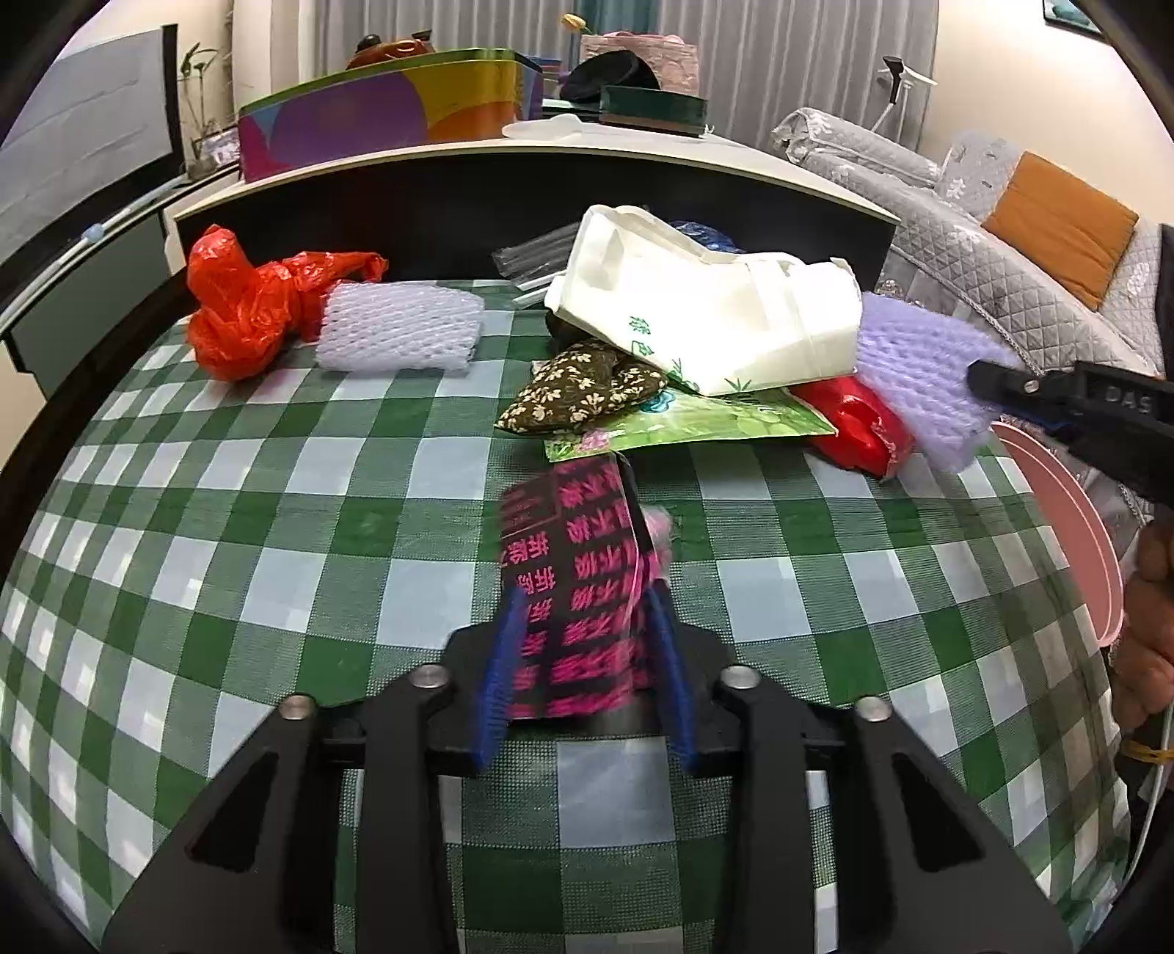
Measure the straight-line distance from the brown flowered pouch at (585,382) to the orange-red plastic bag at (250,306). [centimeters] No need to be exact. About 19 centimeters.
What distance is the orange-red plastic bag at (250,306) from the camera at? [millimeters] About 177 millimeters.
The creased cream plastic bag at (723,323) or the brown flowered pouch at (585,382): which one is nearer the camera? The brown flowered pouch.
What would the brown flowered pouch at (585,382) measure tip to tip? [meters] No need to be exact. About 0.06 meters.
